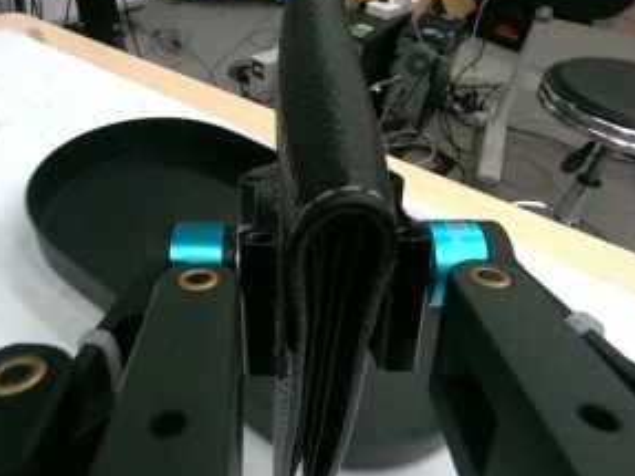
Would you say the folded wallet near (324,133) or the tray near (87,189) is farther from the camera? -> The tray.
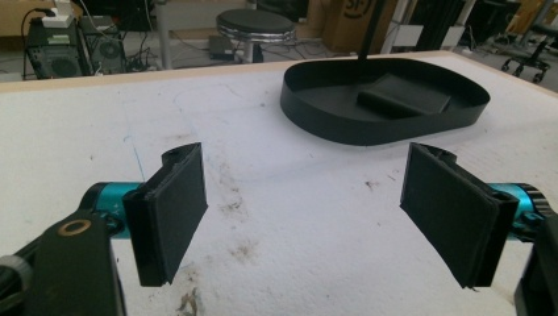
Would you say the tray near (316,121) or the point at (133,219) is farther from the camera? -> The tray near (316,121).
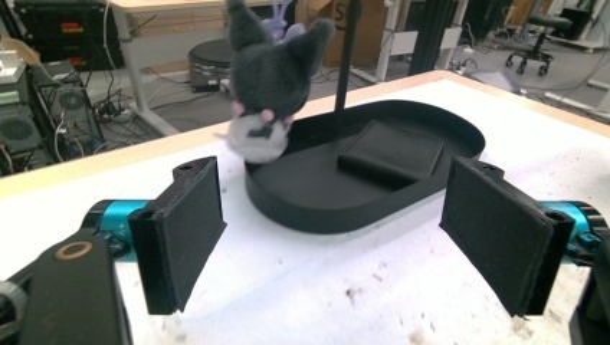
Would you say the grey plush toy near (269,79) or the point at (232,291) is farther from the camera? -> The grey plush toy near (269,79).
